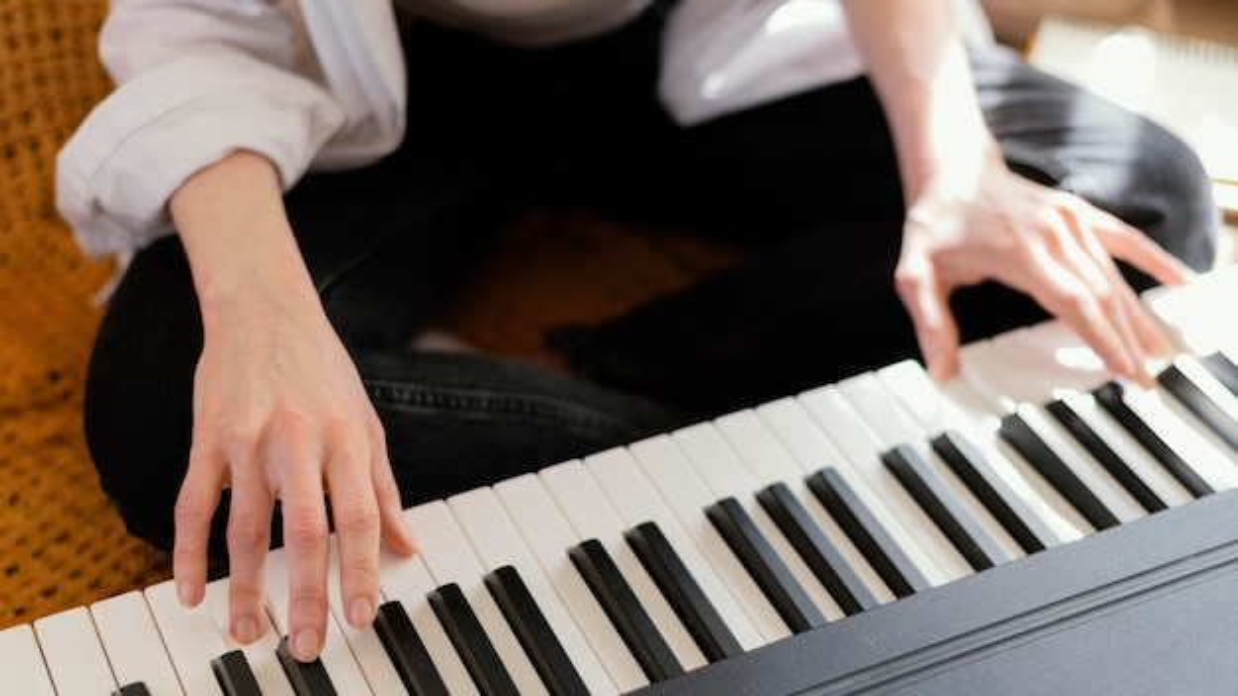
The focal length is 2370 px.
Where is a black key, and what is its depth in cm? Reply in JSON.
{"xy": [625, 611], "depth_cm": 119.3}
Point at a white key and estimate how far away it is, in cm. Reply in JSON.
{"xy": [612, 538], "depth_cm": 123.8}
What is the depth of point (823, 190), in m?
1.694
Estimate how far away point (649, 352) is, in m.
1.694
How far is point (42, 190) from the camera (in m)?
1.681
